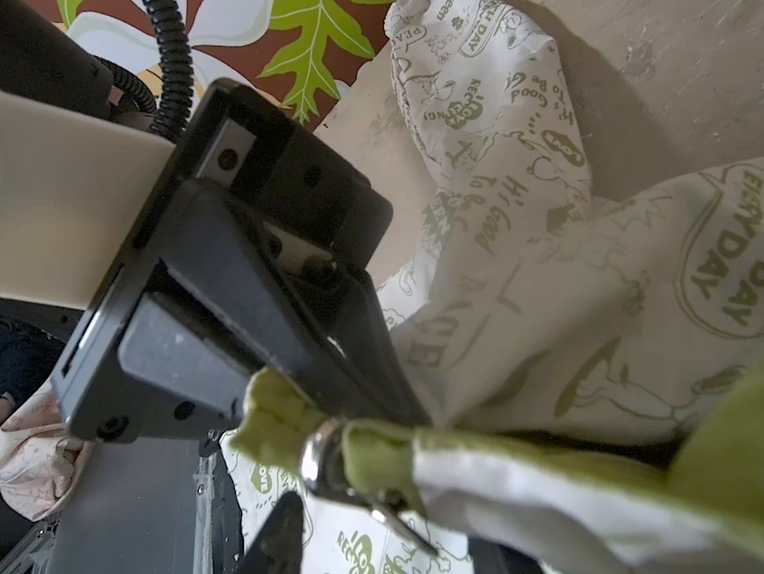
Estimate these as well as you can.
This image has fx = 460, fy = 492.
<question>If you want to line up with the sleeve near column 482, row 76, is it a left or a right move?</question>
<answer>Right</answer>
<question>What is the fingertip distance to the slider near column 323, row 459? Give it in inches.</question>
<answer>1.1 in</answer>
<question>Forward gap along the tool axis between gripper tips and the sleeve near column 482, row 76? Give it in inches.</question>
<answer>14.6 in</answer>
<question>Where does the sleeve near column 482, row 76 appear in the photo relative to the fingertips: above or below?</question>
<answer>Above</answer>
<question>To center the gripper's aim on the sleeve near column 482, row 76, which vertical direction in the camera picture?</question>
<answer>Up</answer>
